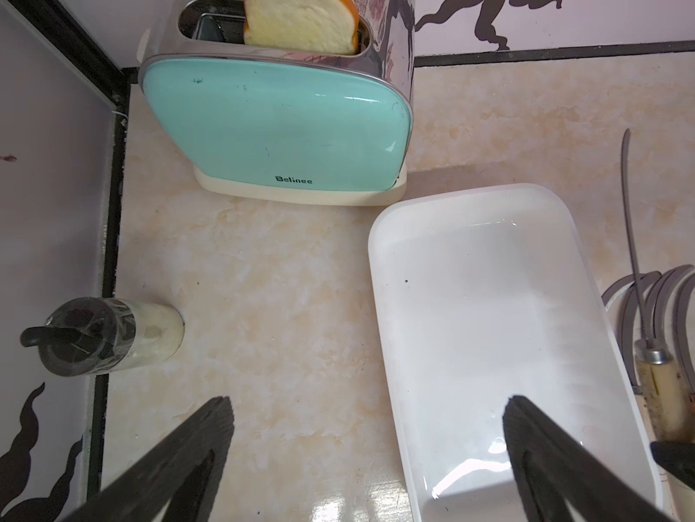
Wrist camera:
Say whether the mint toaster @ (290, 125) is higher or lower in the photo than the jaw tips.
In the photo, the mint toaster @ (290, 125) appears higher than the jaw tips.
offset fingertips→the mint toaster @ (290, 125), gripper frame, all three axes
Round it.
6 centimeters left, 6 centimeters up and 21 centimeters forward in the hand's frame.
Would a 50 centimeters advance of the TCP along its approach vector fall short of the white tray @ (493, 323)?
No
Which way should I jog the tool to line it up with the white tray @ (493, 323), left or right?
I'd say right.
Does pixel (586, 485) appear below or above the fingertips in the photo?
In the photo, pixel (586, 485) is below the fingertips.
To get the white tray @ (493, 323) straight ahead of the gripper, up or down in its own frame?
To aim directly at the white tray @ (493, 323), the end effector must shift, in its own frame, down.
